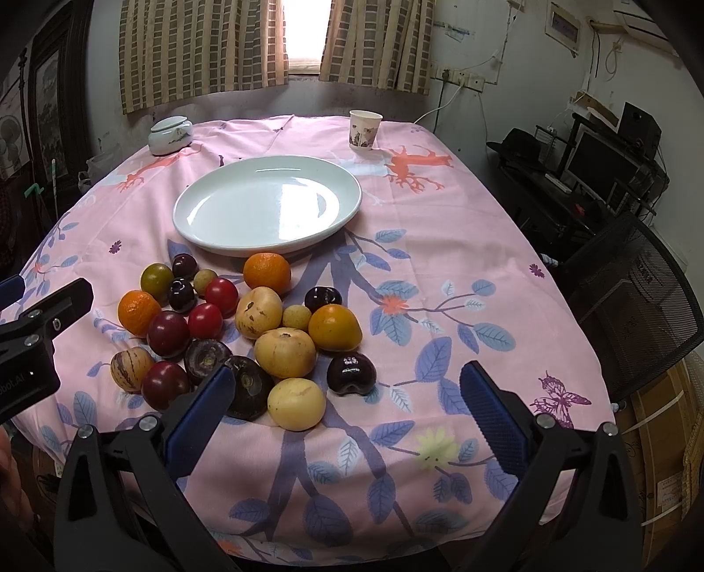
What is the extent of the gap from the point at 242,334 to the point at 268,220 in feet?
0.55

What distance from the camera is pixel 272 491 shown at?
0.13 m

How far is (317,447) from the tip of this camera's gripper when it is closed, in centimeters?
6.7

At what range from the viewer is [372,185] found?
419 mm

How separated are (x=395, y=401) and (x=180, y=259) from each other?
9.92 inches

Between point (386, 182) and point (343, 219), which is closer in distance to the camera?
point (343, 219)

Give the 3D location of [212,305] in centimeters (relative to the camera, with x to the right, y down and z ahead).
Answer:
(-11.6, 1.5, 21.0)

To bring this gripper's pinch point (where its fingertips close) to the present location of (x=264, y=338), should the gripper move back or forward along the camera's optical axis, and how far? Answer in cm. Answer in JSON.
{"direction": "forward", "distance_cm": 5.6}

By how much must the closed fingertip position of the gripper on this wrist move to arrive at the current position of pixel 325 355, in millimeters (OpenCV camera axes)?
(-20, 19, 88)

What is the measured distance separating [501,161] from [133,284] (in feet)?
4.67

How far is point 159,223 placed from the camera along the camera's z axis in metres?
0.32

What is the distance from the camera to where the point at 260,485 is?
127 millimetres

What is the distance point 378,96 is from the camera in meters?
1.02

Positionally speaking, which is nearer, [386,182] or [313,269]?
[313,269]

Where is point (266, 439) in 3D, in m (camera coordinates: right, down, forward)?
(-0.052, 0.097, 0.148)

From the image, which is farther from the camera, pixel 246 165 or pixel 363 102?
pixel 363 102

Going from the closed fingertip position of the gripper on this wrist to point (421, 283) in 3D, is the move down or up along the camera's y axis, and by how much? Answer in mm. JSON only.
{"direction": "up", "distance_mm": 42}

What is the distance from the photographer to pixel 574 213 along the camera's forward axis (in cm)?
66.7

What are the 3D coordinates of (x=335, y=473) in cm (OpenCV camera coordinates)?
(-0.8, 11.3, 13.7)

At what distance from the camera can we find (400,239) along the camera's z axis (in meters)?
0.33

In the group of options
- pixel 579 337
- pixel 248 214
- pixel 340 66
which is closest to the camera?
pixel 579 337

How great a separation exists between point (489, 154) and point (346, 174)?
4.057 feet

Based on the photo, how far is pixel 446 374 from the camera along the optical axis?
0.674 ft

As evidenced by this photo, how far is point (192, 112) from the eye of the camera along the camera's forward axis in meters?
0.99

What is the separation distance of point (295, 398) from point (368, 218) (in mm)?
262

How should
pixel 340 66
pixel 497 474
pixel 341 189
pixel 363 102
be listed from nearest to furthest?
pixel 497 474 < pixel 341 189 < pixel 340 66 < pixel 363 102

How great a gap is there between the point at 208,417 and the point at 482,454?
0.18 metres
